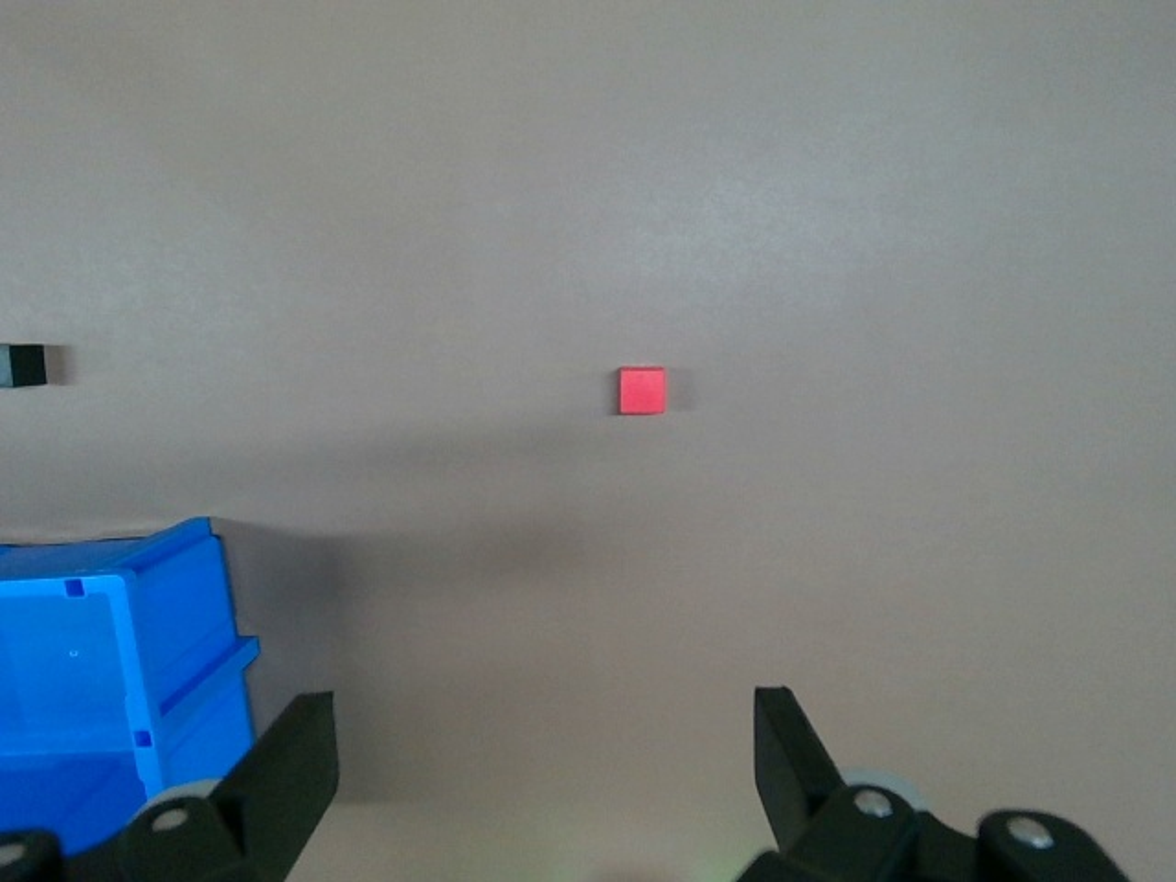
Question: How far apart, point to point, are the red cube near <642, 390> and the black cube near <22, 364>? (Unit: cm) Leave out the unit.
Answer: 51.9

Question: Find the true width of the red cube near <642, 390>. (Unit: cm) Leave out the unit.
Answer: 4.2

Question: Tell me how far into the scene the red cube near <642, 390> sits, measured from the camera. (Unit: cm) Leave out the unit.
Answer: 56.5

